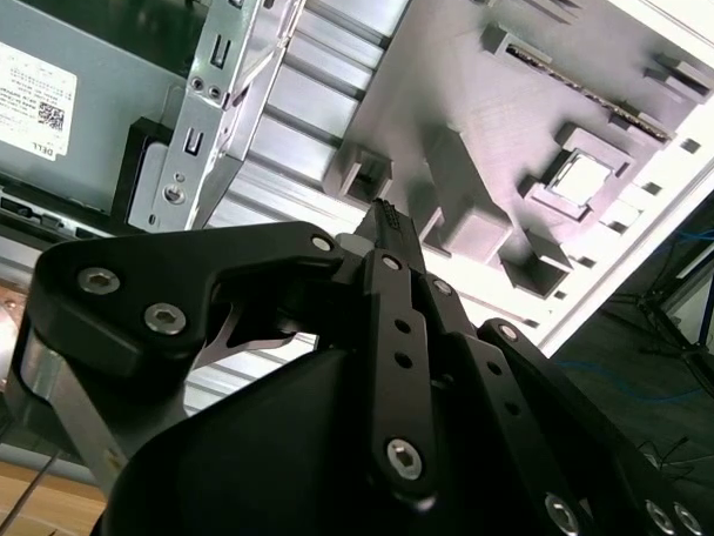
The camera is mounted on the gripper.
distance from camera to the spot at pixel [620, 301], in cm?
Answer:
145.5 cm
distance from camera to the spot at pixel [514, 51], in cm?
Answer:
29.4 cm
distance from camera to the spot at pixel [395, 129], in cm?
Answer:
34.9 cm
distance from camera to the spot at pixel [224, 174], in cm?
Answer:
33.2 cm
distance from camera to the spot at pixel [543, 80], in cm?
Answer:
32.6 cm
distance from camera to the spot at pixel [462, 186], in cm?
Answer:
26.8 cm
